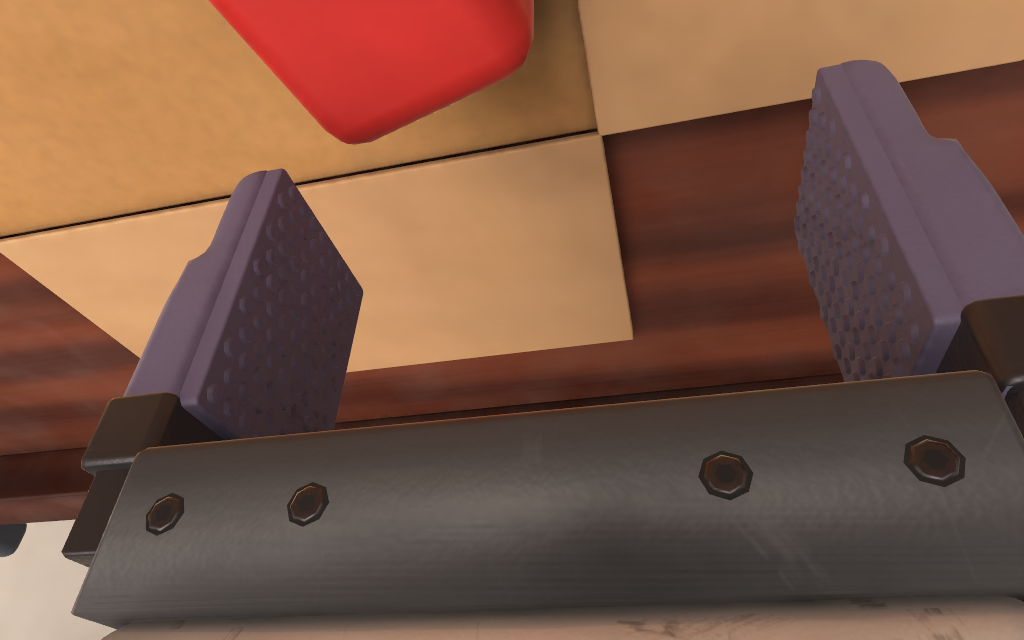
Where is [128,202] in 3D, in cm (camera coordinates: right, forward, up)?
(-13.0, 22.0, 4.0)

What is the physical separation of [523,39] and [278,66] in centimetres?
4.7

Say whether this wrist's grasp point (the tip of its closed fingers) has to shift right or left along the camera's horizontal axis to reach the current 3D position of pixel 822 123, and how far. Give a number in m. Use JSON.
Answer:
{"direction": "right", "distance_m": 0.042}

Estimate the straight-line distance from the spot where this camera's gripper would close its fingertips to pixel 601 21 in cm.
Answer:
6.2

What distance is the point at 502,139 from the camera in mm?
195

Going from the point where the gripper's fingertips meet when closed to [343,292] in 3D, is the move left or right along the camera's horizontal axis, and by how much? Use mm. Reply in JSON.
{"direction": "left", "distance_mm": 44}

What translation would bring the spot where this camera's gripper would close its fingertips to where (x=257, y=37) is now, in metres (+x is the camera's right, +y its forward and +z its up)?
(-0.054, -0.010, 0.028)

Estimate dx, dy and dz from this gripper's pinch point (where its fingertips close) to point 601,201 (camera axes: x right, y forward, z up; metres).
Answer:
(0.022, 0.081, 0.014)

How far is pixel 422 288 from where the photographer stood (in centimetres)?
24.9

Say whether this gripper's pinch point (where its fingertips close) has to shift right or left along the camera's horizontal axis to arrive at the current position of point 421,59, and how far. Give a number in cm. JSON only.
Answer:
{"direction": "left", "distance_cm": 2.4}

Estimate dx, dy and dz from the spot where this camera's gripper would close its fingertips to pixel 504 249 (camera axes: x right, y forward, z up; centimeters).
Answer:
(-1.0, 10.1, 0.1)

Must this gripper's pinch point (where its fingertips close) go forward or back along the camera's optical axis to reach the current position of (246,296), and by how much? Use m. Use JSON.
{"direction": "back", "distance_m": 0.022}

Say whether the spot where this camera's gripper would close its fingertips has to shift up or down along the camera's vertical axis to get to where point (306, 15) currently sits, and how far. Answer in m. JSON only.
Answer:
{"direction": "up", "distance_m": 0.030}

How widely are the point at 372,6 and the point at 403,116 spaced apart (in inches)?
0.91

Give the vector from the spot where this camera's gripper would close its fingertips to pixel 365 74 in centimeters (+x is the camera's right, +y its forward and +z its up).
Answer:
(-3.5, -0.5, 2.3)

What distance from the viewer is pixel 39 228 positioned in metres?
0.231

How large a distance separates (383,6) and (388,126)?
0.085 feet

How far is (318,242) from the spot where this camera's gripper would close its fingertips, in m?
0.047

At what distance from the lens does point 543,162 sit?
197 millimetres

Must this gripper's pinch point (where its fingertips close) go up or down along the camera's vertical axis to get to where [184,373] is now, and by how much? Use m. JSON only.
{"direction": "down", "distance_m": 0.032}
